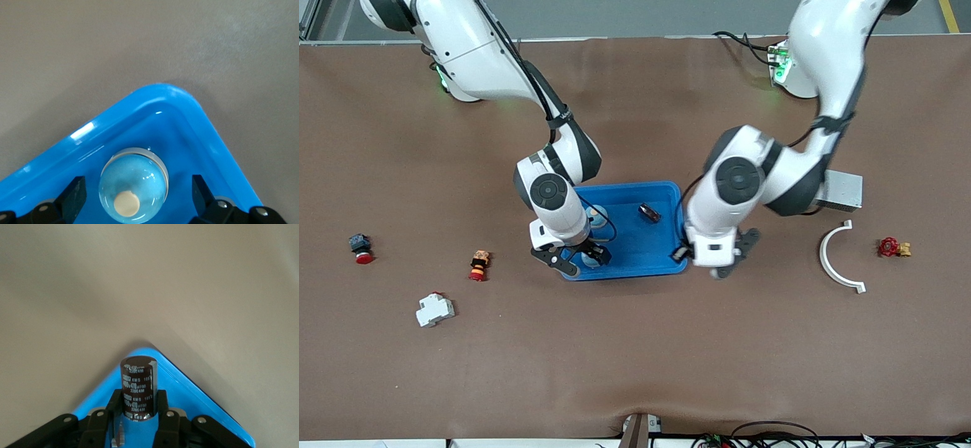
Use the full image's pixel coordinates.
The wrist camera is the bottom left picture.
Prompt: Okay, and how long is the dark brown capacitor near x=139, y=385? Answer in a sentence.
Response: It's about 0.053 m long.

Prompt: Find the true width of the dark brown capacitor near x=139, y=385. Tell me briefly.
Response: 0.028 m

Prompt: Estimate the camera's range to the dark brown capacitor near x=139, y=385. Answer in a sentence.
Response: It's 0.140 m away.

